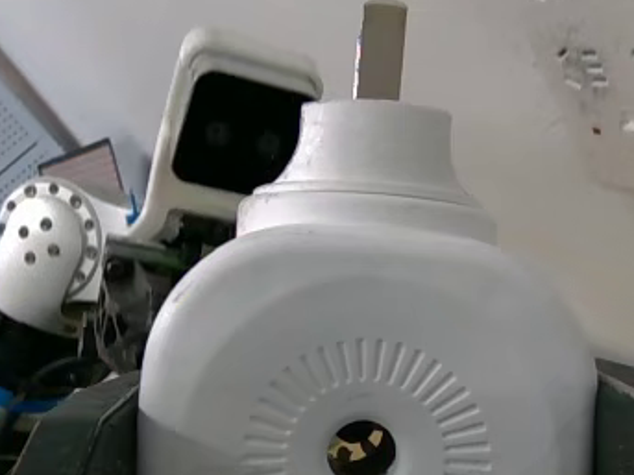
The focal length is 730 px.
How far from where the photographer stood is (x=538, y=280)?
0.091 metres

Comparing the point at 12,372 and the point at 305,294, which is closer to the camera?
the point at 305,294

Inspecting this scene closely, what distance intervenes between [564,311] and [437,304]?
0.018 metres

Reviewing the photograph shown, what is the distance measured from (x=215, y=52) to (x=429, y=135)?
140 mm

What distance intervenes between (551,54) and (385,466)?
25.9 centimetres

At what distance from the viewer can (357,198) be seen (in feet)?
0.310

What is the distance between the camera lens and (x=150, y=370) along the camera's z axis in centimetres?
8.6

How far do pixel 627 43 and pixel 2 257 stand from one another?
10.71 inches

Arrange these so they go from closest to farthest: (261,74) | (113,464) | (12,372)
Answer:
(113,464) < (261,74) < (12,372)

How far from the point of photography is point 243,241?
88mm

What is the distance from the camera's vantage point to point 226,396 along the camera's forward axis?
0.085m

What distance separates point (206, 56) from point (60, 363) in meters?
0.175

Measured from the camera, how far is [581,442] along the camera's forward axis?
0.088 meters

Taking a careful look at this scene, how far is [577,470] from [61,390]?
29.0 centimetres

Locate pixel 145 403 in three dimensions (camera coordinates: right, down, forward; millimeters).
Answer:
(-21, 20, 86)

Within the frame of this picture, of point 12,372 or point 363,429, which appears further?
point 12,372

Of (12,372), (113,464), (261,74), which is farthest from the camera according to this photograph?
(12,372)

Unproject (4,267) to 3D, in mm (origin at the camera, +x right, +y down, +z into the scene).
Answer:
(-140, 13, 319)

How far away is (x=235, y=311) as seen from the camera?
0.281 ft

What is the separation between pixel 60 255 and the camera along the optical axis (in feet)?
1.026

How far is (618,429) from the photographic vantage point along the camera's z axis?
84mm

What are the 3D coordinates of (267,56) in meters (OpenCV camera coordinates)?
(-0.016, -0.056, 0.231)
